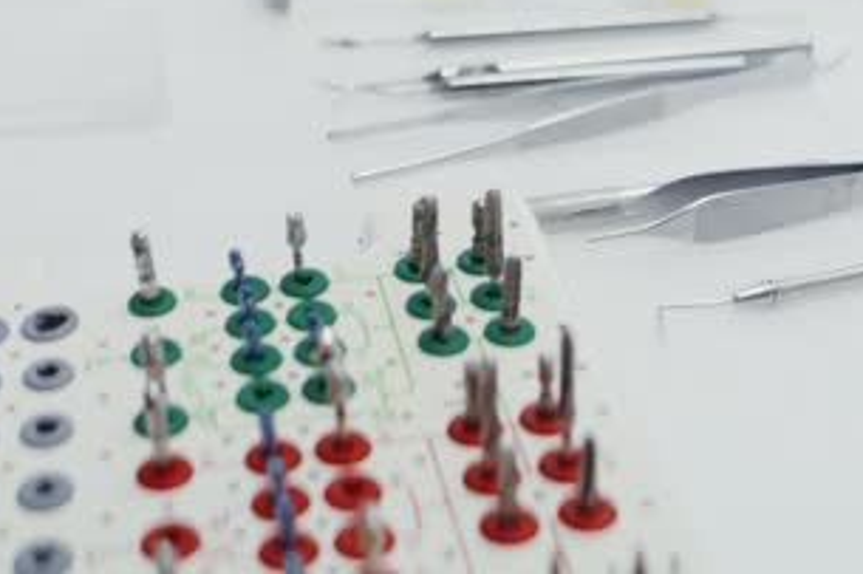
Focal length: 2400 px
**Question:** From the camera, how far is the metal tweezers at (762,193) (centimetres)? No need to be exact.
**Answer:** approximately 70 cm

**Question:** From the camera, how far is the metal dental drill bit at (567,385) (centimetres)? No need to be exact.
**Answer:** approximately 59 cm

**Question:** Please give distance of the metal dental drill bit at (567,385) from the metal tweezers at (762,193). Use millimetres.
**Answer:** approximately 131 mm

